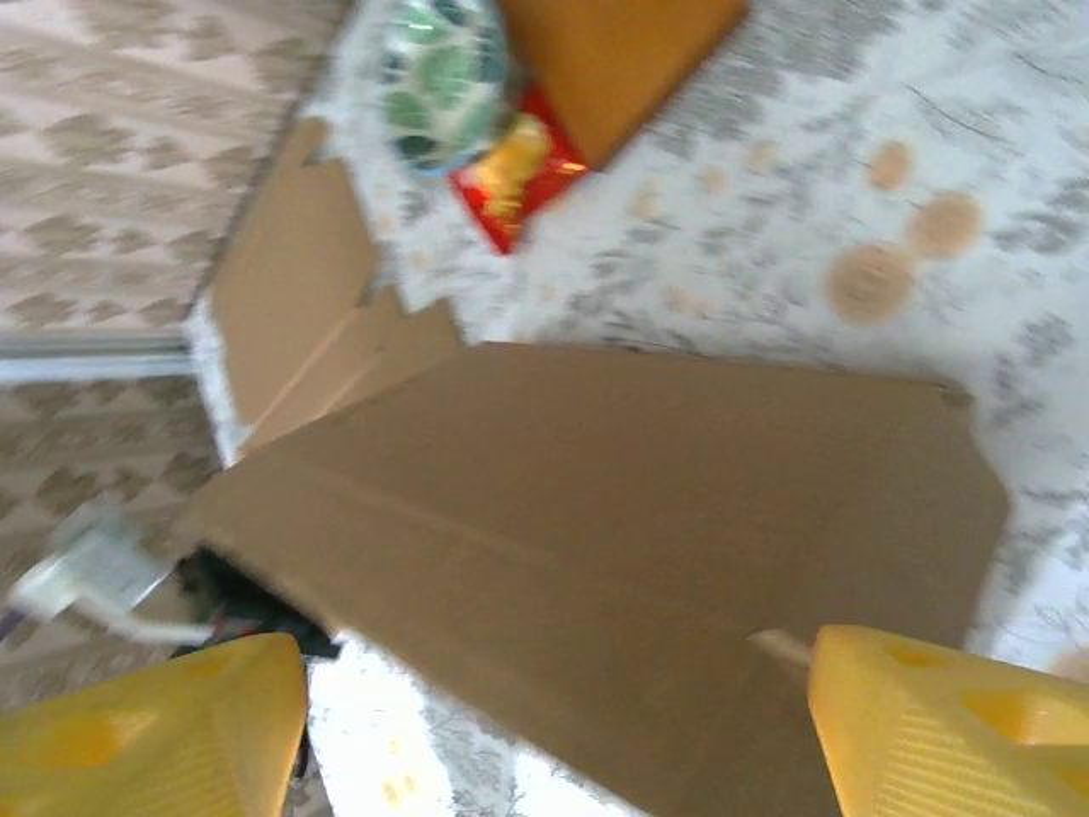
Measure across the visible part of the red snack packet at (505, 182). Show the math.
Physical span ≈ 8.8 cm
Edges: (474, 216), (559, 125)
Span in the image = √((559 - 474)² + (216 - 125)²) = 125 px
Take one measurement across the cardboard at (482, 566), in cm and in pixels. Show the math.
Physical span ≈ 28.3 cm
Edges: (210, 539), (970, 617)
Span in the image = √((970 - 210)² + (617 - 539)²) = 764 px
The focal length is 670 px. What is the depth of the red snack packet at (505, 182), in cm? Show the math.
Depth = focal length · physical span / span in the image = 670 · 8.8 / 125 = 47.2 cm
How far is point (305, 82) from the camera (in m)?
0.644
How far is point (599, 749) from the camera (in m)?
0.146
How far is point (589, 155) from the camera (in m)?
0.405
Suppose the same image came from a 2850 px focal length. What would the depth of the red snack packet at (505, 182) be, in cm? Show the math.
Depth = focal length · physical span / span in the image = 2850 · 8.8 / 125 = 200.6 cm
